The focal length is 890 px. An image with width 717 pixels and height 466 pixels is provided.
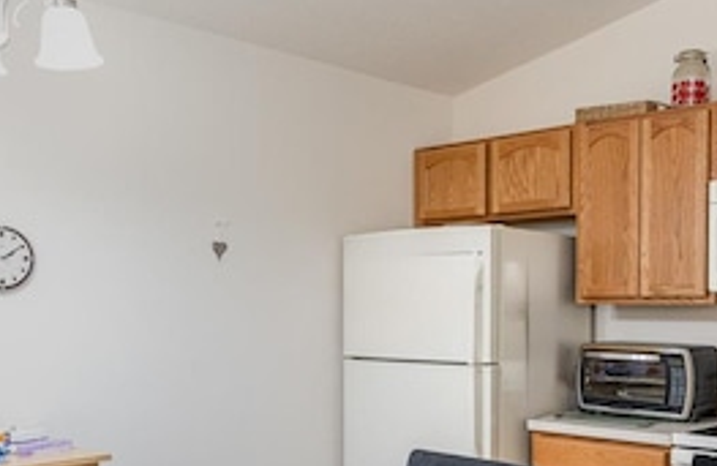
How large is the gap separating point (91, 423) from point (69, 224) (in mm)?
695

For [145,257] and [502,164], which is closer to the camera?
[145,257]

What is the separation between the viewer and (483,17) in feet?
12.2

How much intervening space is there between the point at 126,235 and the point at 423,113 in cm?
174

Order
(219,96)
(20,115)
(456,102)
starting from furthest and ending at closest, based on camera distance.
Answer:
(456,102)
(219,96)
(20,115)

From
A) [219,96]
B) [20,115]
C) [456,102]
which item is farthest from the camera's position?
[456,102]

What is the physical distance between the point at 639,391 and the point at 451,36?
5.54 feet

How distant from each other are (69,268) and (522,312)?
1.72 meters

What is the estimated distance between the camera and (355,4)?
11.5 ft

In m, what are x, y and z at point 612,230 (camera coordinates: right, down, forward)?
(1.03, -0.01, 3.54)

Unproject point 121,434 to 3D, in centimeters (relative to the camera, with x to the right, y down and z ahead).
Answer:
(-84, 73, 321)

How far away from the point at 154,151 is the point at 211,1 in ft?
1.92

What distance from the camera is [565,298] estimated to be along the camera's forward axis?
150 inches

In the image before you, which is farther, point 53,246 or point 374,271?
point 374,271

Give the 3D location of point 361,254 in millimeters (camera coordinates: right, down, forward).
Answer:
(18, 100, 3887)

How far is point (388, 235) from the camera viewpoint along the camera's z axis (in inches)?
149

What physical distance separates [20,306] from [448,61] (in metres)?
2.15

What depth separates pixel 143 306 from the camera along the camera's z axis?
10.9 ft

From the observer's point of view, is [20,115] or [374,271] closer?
[20,115]

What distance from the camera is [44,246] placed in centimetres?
309

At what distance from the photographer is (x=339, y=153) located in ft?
13.2
